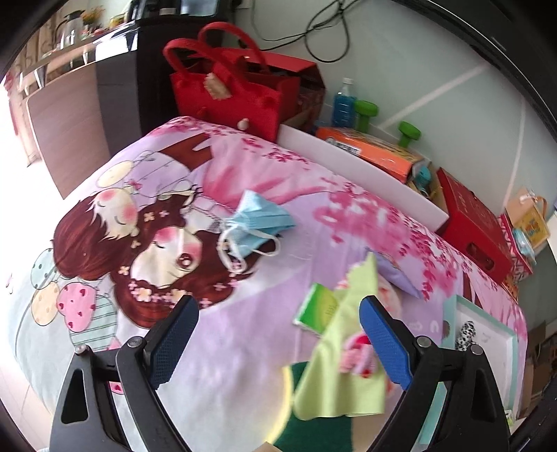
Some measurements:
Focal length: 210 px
Point [433, 292] lies at a distance from the small green tissue packet at pixel [315, 309] of about 22.6 cm.
From where the picture was taken, the pale lime-green cleaning cloth at pixel [343, 369] is about 13.6 cm away.
Comparing how far point [242, 135] and point [104, 238] are from the camera, the farther is point [242, 135].
Of point [378, 330] and the small green tissue packet at pixel [315, 309], the one farther from the camera is the small green tissue packet at pixel [315, 309].
From the look of it, point [433, 292] is 27.0 cm from the camera.
